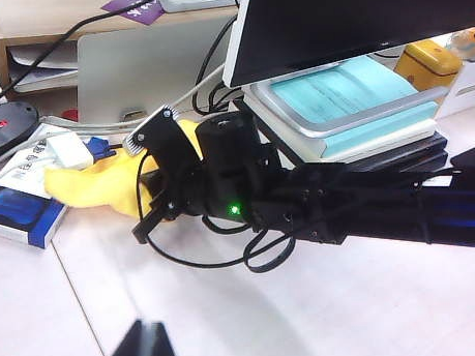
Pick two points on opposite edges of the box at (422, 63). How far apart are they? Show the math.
Real size ≈ 9.4 cm
Endpoints: (403, 52), (452, 81)
Size in the image = sqrt((452 - 403)^2 + (81 - 52)^2) = 57 px
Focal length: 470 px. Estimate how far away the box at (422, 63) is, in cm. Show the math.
Distance = focal length * real size / size in the image = 470 * 9.4 / 57 = 77.5 cm
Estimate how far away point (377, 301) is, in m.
0.55
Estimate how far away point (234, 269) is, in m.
0.56
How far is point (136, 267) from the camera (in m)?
0.54
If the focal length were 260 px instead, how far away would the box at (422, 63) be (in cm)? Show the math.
Distance = focal length * real size / size in the image = 260 * 9.4 / 57 = 42.9 cm
